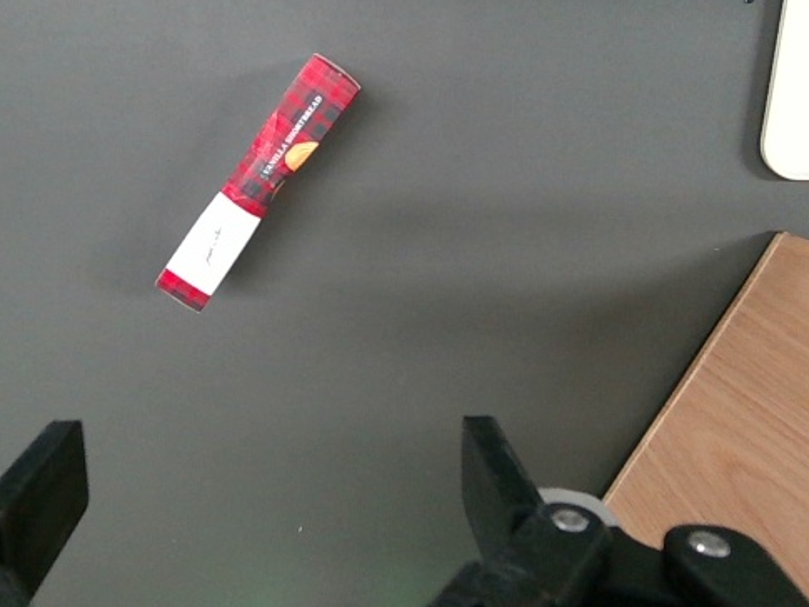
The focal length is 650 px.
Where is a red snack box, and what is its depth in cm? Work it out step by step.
Position in the image: (259, 182)
Opposite edges: (175, 298), (339, 67)
Span in pixels = √((339 − 175)² + (298 − 67)²) = 283 px
Real span ≈ 22.2 cm
Depth = focal length × real span / span in pixels = 650 × 22.2 / 283 = 51.0 cm
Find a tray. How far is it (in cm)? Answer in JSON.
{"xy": [804, 25], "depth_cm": 52.7}
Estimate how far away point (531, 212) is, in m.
0.567
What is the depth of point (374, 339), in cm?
59.5
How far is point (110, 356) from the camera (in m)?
0.593
